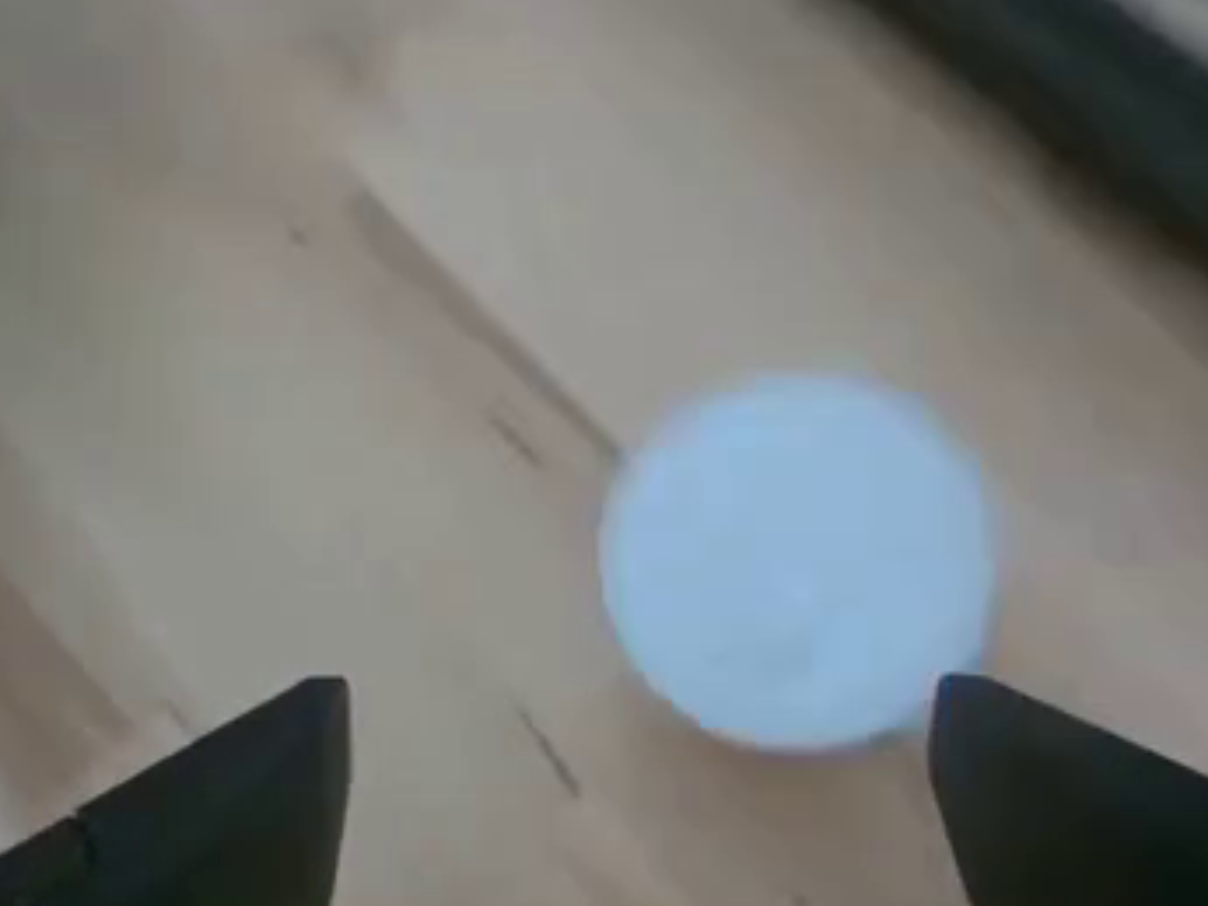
(1) What's the depth of the white cap in this frame in millimetres? A rough figure will do.
Solution: 133mm.
(2) I'm curious how wide the white cap is. [millimetres] A rough figure will do.
Solution: 44mm.
